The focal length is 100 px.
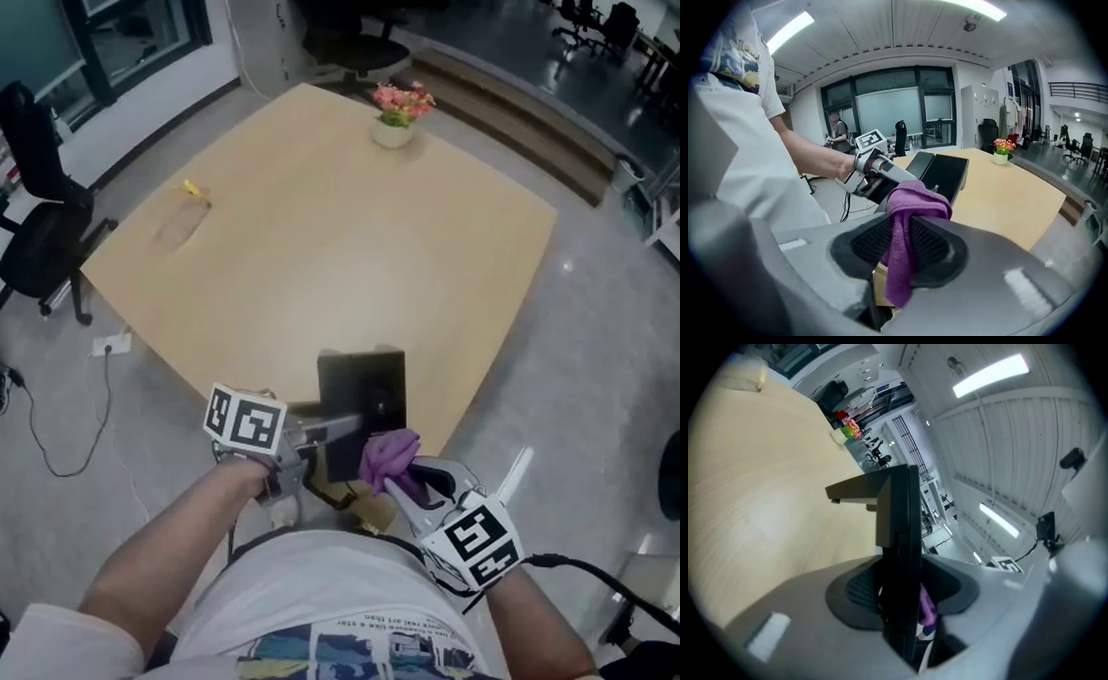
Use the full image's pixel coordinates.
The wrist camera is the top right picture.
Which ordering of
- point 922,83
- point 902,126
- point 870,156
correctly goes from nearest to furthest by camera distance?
point 870,156 → point 902,126 → point 922,83

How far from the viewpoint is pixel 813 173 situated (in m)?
0.219

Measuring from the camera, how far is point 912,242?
3.53 inches

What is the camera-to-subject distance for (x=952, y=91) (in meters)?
2.020

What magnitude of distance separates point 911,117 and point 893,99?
61.6cm

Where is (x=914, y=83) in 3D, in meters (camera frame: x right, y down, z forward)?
(0.331, -2.055, 2.043)

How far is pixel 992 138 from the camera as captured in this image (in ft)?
5.260

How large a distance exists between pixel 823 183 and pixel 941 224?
302.9 centimetres

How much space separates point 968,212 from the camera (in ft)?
1.033

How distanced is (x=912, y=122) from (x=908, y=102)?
51.4 centimetres

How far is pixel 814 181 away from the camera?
235.7 centimetres

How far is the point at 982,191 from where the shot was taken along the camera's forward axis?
0.392m

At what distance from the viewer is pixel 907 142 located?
8.498ft

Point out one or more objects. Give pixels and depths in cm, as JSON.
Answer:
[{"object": "cloth", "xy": [908, 211], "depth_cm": 9.3}, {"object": "phone", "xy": [947, 173], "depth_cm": 17.9}]

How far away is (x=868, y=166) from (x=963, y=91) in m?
2.678

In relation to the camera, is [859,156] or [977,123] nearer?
[859,156]

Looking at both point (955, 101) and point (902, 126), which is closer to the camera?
point (902, 126)

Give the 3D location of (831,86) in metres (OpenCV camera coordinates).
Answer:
(-1.856, -2.121, 1.906)
